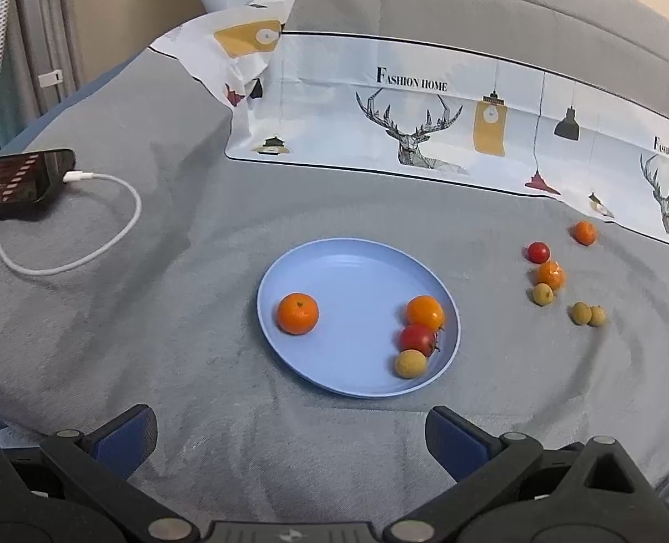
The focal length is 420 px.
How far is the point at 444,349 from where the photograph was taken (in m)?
0.378

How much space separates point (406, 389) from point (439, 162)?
462 mm

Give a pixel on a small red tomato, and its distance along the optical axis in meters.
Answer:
(538, 251), 0.517 meters

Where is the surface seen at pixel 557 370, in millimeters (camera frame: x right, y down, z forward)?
(244, 100, 393)

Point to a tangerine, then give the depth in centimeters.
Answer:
[298, 314], 37.0 centimeters

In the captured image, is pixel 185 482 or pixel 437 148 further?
pixel 437 148

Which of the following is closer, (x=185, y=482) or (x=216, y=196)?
(x=185, y=482)

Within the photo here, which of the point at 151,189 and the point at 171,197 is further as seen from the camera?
the point at 171,197

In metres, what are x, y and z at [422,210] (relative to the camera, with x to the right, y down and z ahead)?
(0.124, -0.086, 0.568)

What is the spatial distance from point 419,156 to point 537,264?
0.911ft

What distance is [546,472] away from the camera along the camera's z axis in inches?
3.17

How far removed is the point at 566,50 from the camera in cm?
60.7

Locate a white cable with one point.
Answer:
(110,248)

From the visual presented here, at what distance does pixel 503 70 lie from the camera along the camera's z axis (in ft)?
2.121

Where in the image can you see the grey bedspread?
(195, 300)

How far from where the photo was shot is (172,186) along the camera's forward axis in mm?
400

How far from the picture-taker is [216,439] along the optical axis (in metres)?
0.298

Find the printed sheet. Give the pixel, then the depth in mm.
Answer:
(473,106), 686 mm

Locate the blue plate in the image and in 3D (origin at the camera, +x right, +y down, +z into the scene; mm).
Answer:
(306, 272), at (-29, 1, 436)

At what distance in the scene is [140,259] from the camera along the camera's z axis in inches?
13.10

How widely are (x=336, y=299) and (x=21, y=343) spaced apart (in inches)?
11.61

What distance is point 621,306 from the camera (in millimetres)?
483

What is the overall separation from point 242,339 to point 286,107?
485mm
